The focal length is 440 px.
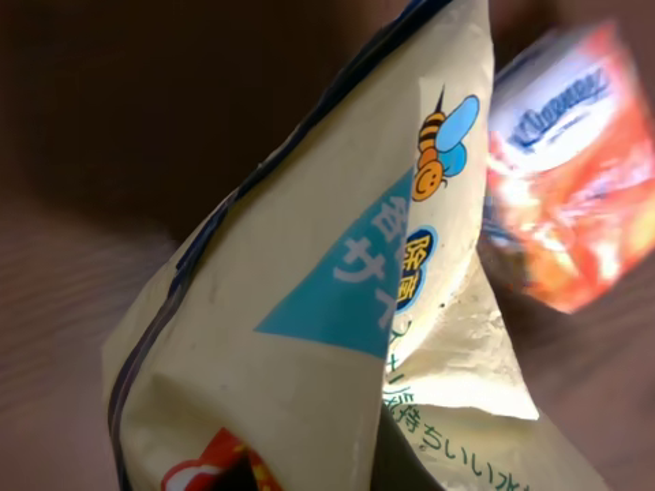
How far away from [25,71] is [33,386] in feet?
0.301

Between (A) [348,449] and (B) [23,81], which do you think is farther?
(B) [23,81]

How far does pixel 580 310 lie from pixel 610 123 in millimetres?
75

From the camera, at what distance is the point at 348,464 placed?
60 mm

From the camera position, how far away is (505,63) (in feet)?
0.464

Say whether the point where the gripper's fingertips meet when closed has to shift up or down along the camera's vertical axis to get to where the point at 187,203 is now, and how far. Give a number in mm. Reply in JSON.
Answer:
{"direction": "up", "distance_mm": 46}

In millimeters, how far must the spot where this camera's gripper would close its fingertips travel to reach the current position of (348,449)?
36

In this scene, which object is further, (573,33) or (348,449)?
(573,33)

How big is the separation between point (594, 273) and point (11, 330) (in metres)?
0.199

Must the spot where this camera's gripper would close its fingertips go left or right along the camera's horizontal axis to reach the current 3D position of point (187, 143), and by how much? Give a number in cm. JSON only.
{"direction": "left", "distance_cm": 3.7}

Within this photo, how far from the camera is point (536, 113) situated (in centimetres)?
14.1

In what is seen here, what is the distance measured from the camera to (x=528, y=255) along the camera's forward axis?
0.160 meters

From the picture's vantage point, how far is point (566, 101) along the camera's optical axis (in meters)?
0.143

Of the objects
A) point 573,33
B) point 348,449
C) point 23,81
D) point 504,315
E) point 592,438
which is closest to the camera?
point 348,449

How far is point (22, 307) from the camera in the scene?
0.126 meters

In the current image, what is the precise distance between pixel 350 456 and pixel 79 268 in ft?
0.339

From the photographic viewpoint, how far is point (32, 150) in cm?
11.5

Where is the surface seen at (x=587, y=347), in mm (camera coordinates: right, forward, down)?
(110, 189, 43)

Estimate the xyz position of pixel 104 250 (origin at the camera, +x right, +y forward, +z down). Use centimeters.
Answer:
(-6.5, 12.8, 0.1)

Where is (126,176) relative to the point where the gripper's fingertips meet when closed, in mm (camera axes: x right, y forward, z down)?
(-54, 28, -53)

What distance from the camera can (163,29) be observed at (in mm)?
115

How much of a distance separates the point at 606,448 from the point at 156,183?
233 millimetres

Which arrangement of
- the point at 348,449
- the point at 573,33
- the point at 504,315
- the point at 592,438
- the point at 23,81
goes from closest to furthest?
the point at 348,449, the point at 23,81, the point at 573,33, the point at 504,315, the point at 592,438

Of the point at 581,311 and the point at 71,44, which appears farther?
the point at 581,311

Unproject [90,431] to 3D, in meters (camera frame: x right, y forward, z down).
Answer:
(-0.078, 0.142, 0.061)

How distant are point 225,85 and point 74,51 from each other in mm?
39

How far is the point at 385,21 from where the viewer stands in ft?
0.422
